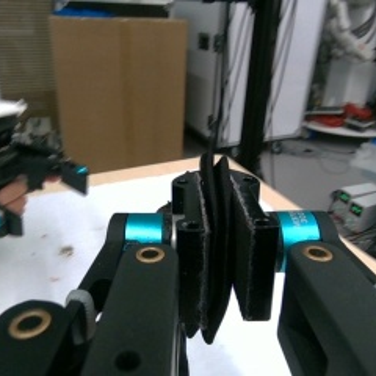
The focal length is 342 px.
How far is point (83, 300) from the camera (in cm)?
6.6
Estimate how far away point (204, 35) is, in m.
2.245
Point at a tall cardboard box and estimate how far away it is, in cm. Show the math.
Location: (115, 87)
Endpoints: (56, 94), (185, 96)
Apparent size = sqrt((185 - 56)**2 + (96 - 94)**2) = 129 px
Actual size ~ 75.7 cm
Distance from the camera = focal length * actual size / apparent size = 342 * 75.7 / 129 = 200.7 cm
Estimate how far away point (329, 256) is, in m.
0.069
